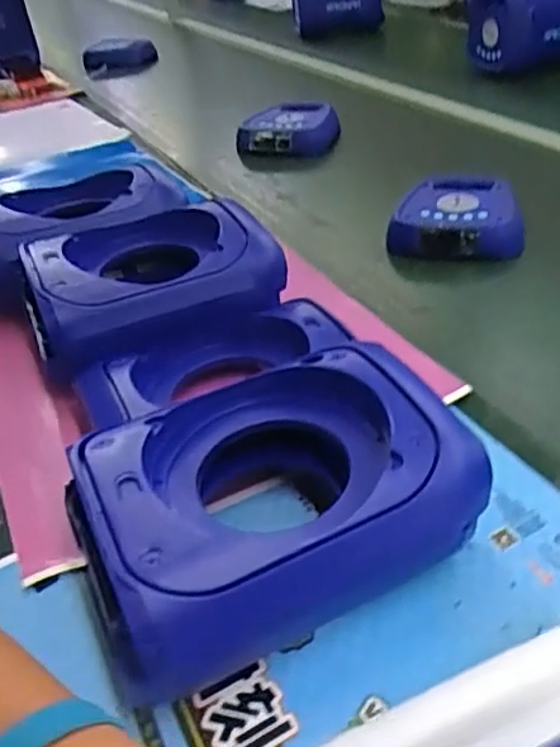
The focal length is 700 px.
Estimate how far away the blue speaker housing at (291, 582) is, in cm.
44.4
